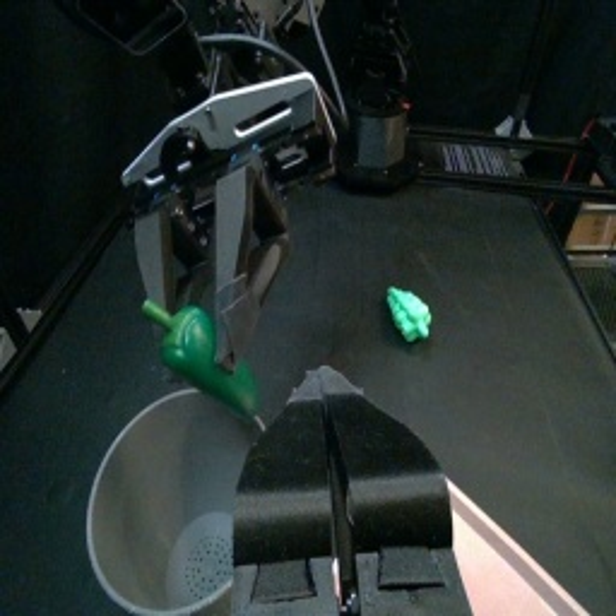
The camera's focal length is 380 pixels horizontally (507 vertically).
point <347, 152> z distance from camera (mm)	859
